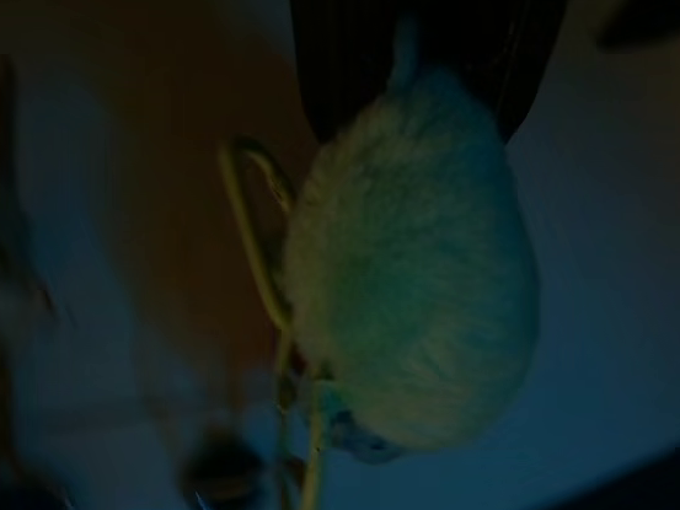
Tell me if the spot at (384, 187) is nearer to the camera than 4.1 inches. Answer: Yes
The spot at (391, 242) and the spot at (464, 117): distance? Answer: 0.8 inches
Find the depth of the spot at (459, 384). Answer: 2.6 inches
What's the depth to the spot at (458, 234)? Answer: 2.6 inches
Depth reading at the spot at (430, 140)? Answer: 2.6 inches
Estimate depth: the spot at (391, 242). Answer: 2.6 inches
